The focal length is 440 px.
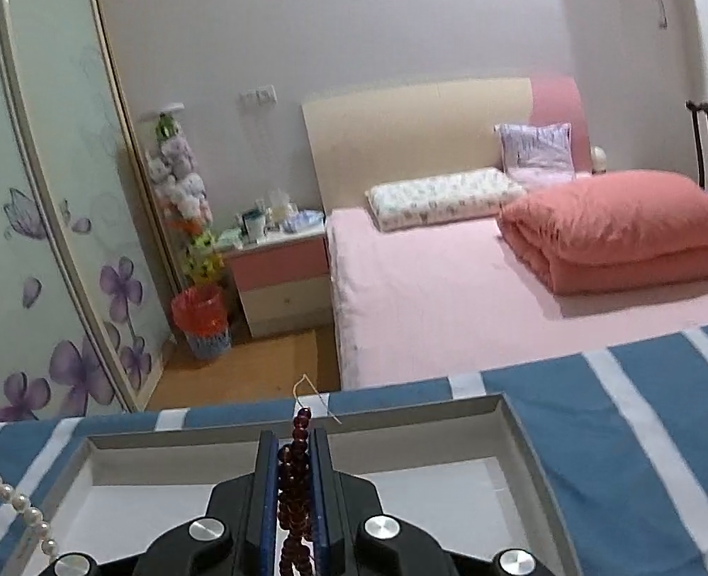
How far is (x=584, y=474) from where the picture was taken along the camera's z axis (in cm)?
23.8

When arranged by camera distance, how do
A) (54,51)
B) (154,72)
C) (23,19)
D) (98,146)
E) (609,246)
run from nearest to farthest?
1. (609,246)
2. (23,19)
3. (54,51)
4. (98,146)
5. (154,72)

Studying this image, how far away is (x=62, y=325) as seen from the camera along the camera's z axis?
4.131ft

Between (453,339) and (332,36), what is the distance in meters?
1.67

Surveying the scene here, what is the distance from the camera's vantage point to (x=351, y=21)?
188.8cm

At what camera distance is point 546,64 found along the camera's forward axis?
1.99 m

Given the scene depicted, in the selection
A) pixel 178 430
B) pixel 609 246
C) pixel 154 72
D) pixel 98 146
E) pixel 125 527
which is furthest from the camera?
pixel 154 72

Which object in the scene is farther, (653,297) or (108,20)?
(108,20)

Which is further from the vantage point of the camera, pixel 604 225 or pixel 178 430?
pixel 604 225

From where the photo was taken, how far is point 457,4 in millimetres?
1869

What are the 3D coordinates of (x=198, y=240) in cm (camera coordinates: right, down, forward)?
(-74.4, -23.9, 202.4)

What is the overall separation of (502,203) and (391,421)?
163.1 centimetres

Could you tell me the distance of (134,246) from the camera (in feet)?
6.16

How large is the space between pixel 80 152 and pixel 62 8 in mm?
768

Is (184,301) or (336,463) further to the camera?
(184,301)

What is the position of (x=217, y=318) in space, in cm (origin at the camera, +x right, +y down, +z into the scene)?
(-61.9, 13.3, 193.1)

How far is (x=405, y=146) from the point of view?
206.0cm

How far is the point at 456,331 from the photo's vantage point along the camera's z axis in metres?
1.03

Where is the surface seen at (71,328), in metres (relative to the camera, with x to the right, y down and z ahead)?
(-0.994, 0.125, 1.312)

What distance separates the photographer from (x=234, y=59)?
1913 millimetres

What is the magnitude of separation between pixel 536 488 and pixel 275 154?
2104mm

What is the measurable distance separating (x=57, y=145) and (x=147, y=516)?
1.62 metres

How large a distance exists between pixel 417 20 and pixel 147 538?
2.30 m
